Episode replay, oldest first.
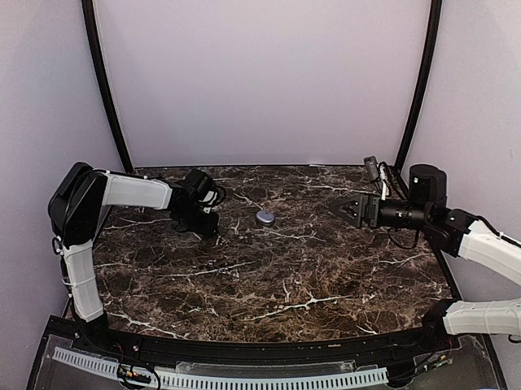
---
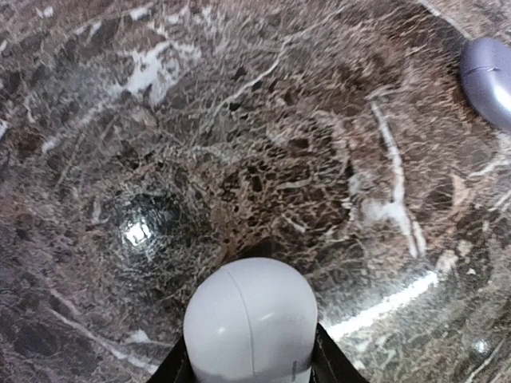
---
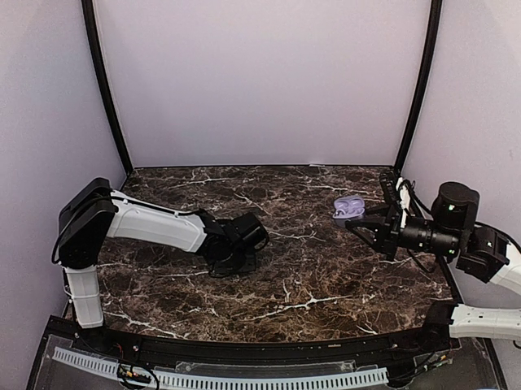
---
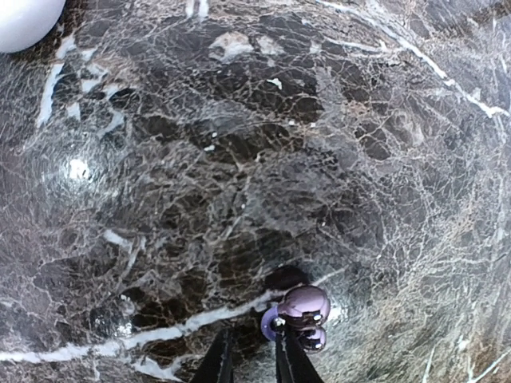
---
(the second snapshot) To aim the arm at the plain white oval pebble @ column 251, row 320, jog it 2 mm to the left and 34 mm up.
